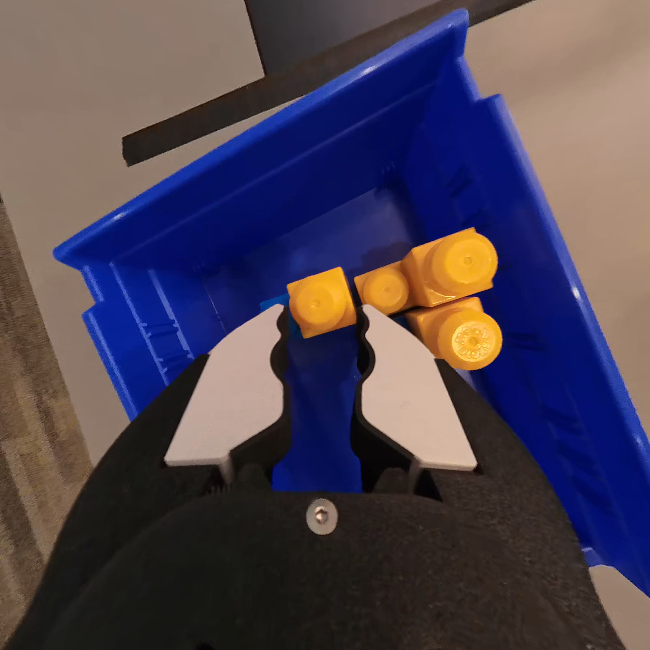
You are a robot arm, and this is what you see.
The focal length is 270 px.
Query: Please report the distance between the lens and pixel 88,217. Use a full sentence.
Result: Seen from the camera, pixel 88,217 lies at a depth of 9.6 inches.
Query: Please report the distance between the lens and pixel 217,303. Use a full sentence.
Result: Seen from the camera, pixel 217,303 lies at a depth of 9.2 inches.
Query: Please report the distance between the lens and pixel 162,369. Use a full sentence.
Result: Seen from the camera, pixel 162,369 lies at a depth of 6.4 inches.
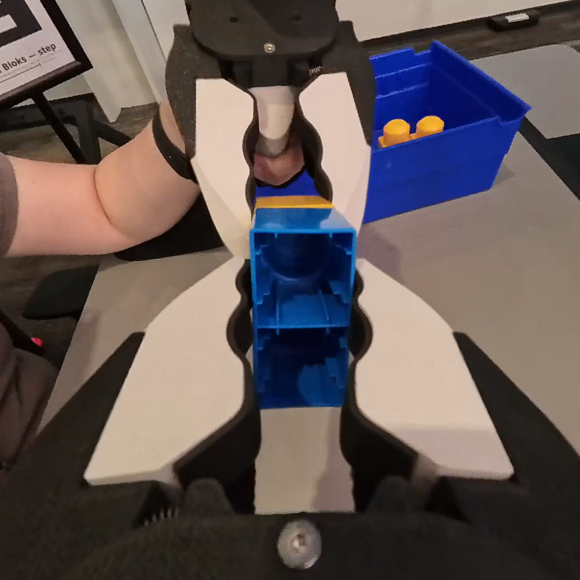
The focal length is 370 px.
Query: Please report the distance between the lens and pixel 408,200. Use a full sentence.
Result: Seen from the camera, pixel 408,200 lies at a depth of 16.7 inches.
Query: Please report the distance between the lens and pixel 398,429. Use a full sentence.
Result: Seen from the camera, pixel 398,429 lies at a depth of 2.7 inches.
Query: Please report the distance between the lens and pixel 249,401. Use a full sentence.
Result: Seen from the camera, pixel 249,401 lies at a depth of 3.0 inches.
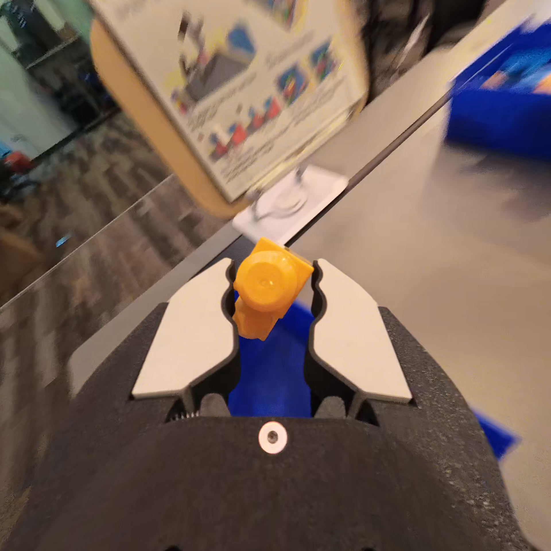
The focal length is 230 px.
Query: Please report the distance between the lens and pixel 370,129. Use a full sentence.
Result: Seen from the camera, pixel 370,129 lies at a depth of 22.4 inches.
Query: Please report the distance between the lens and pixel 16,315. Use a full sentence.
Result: Seen from the camera, pixel 16,315 lies at a depth of 78.9 inches.
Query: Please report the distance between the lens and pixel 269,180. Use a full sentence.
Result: Seen from the camera, pixel 269,180 lies at a depth of 13.2 inches.
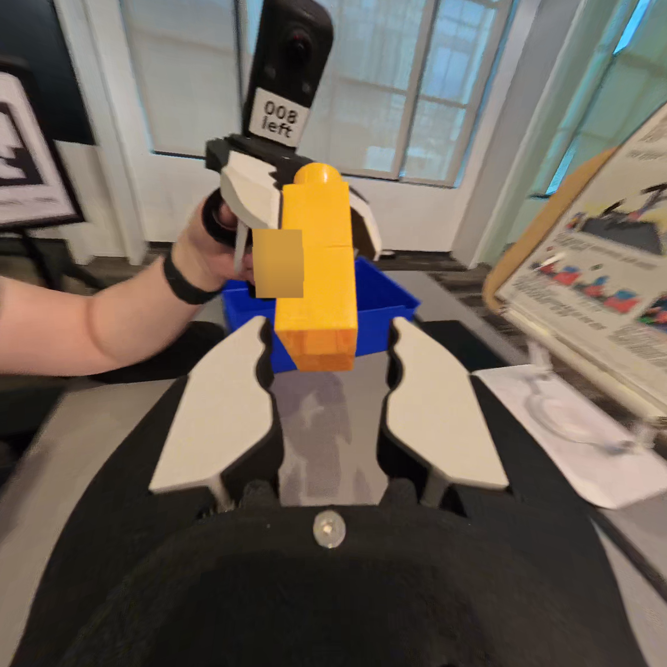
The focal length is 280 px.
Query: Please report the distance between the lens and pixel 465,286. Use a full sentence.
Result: Seen from the camera, pixel 465,286 lies at a depth of 109.2 inches.
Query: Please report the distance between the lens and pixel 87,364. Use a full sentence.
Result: Seen from the camera, pixel 87,364 lies at a depth of 13.8 inches.
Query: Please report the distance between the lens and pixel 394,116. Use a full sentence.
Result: Seen from the camera, pixel 394,116 lies at a depth of 102.6 inches.
